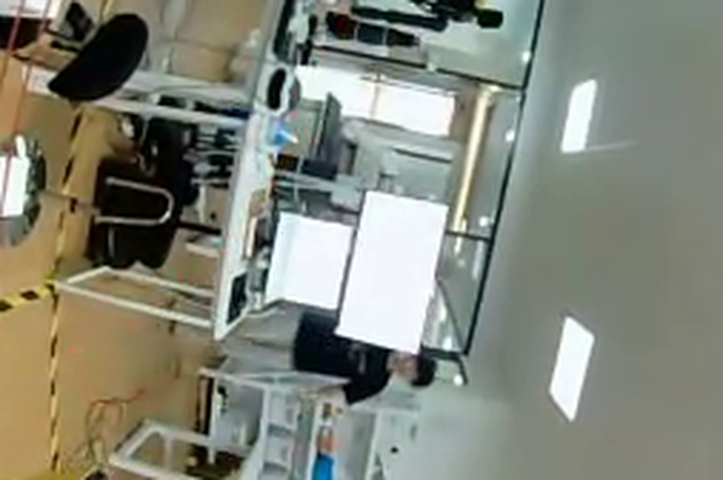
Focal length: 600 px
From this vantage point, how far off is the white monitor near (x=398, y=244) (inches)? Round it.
95 in
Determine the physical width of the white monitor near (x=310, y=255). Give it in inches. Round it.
12 in
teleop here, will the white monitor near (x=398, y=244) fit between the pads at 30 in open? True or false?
true
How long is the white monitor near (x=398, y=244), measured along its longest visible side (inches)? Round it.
24 in
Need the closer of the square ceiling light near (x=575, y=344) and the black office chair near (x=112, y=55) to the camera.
the black office chair
